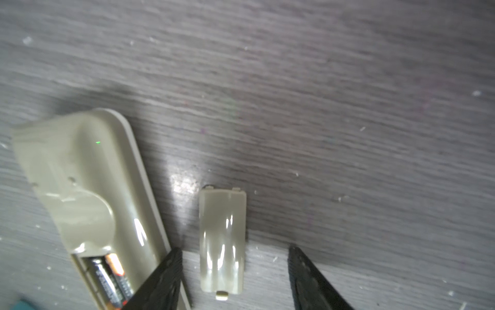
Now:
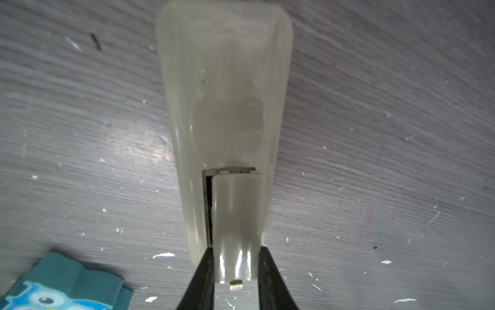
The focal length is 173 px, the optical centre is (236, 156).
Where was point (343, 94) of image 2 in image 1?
[228, 157]
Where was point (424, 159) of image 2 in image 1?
[385, 225]
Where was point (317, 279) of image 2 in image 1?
out of view
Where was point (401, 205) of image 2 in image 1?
[381, 287]
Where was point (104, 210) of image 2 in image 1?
[49, 267]
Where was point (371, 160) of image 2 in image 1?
[300, 226]
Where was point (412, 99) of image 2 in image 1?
[320, 153]
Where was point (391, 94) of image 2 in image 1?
[289, 151]
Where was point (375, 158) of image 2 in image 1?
[305, 224]
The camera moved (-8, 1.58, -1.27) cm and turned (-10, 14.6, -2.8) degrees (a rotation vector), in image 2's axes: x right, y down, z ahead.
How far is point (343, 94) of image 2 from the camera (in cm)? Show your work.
In image 1: (228, 157)
Lens distortion: small
Without the rotation = (228, 157) rotated by (10, -14.6, 2.8) degrees = (182, 124)
Parallax in x = 182 − 343 = -161 px
Pixels from centre = 182 − 236 = -54 px
Depth = (focal length × move right − pixels from centre × move ahead) ÷ parallax = (173 × (-8) − (-54) × (-1.27)) ÷ (-161) = (-1384 − 68.58) ÷ (-161) = -1452.58 ÷ (-161) = 9.0 cm
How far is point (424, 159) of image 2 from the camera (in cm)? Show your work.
In image 1: (385, 225)
Lens distortion: small
Without the rotation = (385, 225) rotated by (10, -14.6, 2.8) degrees = (314, 189)
Parallax in x = 314 − 424 = -110 px
Pixels from centre = 314 − 236 = 78 px
Depth = (focal length × move right − pixels from centre × move ahead) ÷ parallax = (173 × (-8) − 78 × (-1.27)) ÷ (-110) = (-1384 − (-99.06)) ÷ (-110) = -1284.94 ÷ (-110) = 11.7 cm
